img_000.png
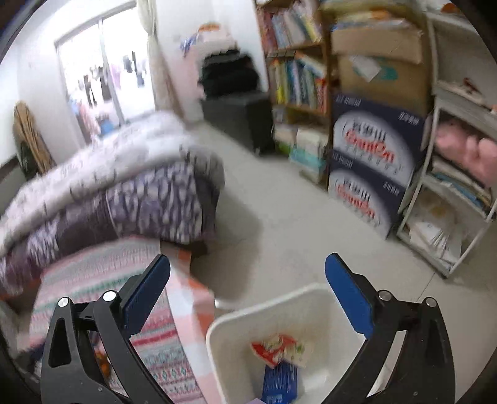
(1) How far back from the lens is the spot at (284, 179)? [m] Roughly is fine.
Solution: 1.02 metres
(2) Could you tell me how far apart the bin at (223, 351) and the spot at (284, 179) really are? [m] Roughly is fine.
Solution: 0.89 metres
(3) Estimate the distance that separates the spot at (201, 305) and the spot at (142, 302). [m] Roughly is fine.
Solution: 0.26 metres
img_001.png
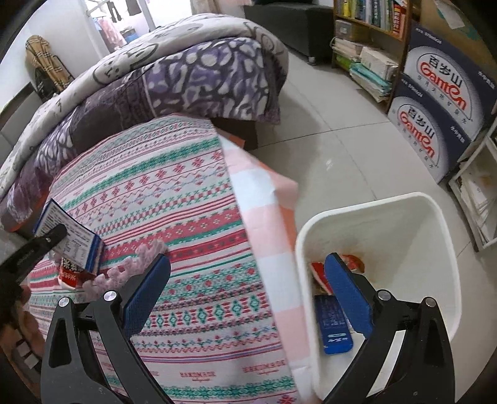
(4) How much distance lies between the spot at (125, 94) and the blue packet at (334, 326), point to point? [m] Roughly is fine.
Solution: 0.64 metres
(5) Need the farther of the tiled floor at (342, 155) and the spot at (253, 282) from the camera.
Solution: the tiled floor at (342, 155)
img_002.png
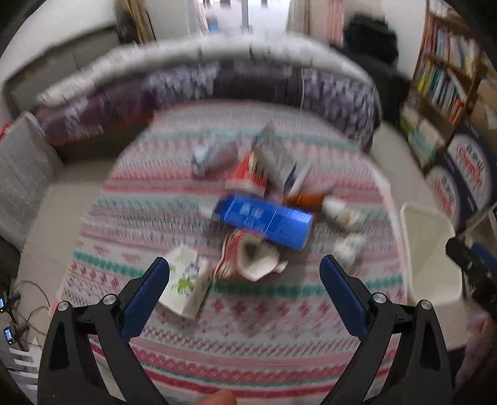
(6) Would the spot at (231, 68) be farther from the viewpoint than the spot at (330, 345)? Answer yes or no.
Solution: yes
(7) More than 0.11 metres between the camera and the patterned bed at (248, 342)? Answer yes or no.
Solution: yes
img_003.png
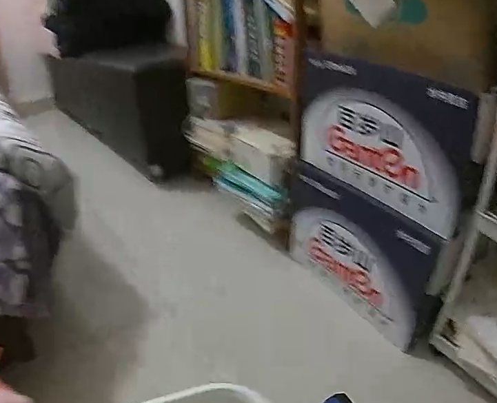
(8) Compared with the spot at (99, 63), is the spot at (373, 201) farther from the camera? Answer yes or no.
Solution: no
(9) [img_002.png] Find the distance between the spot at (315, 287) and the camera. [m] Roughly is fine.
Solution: 0.24 metres
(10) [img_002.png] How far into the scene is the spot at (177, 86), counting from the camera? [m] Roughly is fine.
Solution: 0.50 metres
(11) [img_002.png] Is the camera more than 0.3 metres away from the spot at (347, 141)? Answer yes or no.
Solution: yes
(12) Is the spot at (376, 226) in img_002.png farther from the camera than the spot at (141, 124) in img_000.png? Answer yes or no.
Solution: no
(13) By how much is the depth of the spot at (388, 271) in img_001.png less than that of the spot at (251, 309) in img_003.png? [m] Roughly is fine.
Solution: 0.53 metres
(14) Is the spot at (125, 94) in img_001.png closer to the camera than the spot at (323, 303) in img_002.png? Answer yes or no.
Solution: no
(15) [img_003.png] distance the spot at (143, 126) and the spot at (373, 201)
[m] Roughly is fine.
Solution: 0.76 metres
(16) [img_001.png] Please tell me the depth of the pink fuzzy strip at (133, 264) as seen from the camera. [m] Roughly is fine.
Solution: 0.19 metres
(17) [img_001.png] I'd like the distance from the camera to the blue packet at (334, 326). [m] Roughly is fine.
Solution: 0.27 metres
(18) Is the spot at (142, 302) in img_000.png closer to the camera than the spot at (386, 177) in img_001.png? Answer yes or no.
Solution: yes
